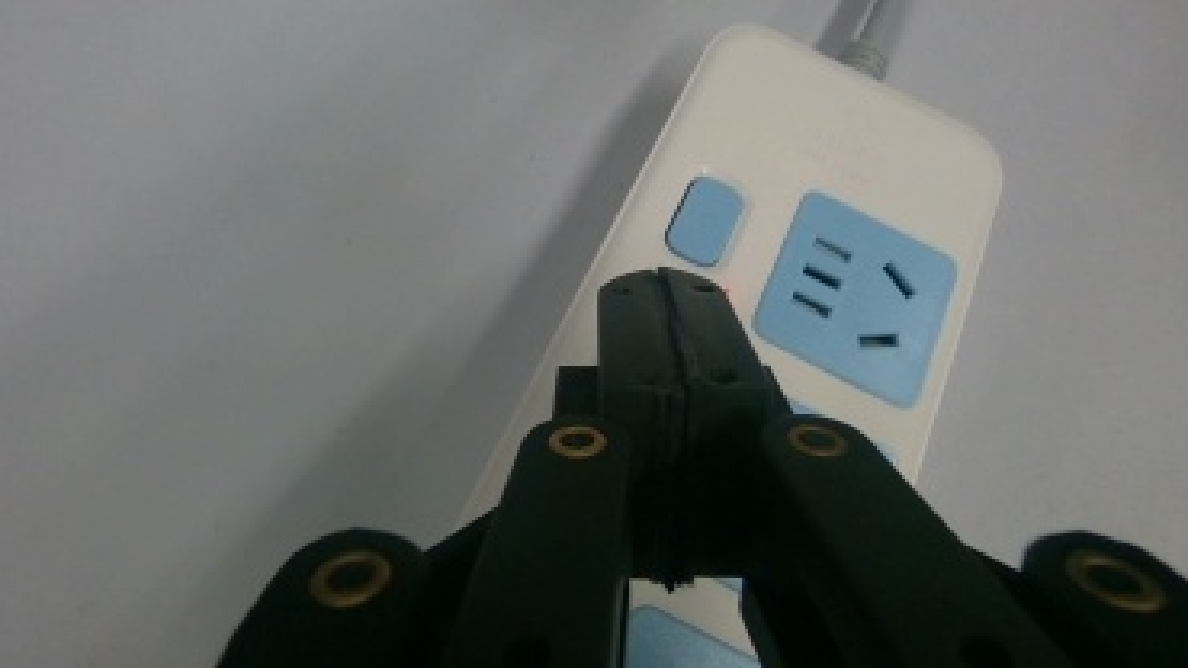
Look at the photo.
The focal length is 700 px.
**Question:** The blue switch button at pixel column 701, row 226 — depth (mm)?
**Answer:** Around 137 mm

**Question:** How much jaw opening does the blue switch button at pixel column 701, row 226 require (mm)?
**Answer:** Around 11 mm

**Question:** Guess how far the power strip at pixel column 813, row 194 is from the lens. I need it in mm.
**Answer:** Around 141 mm

